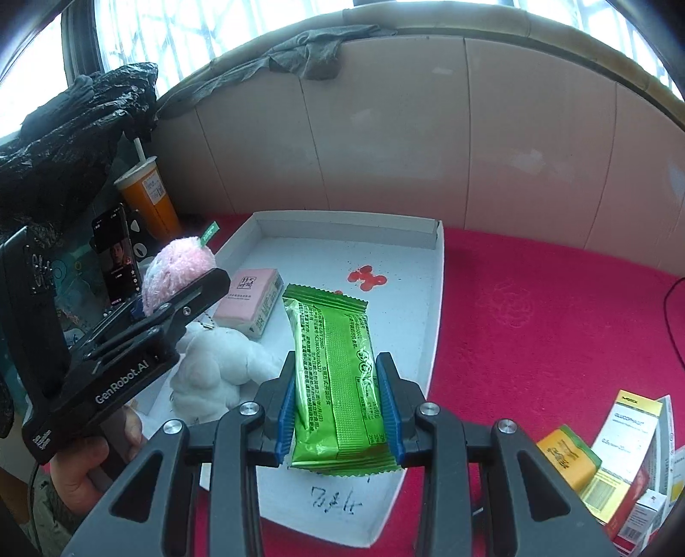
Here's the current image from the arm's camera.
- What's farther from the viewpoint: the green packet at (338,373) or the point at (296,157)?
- the point at (296,157)
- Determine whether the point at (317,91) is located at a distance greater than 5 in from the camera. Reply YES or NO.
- YES
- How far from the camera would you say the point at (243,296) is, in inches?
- 10.0 in
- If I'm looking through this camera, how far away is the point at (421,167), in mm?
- 288 mm
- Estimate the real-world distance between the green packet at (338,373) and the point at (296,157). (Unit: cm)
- 32.6 cm
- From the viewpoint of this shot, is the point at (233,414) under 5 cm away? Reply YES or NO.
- NO
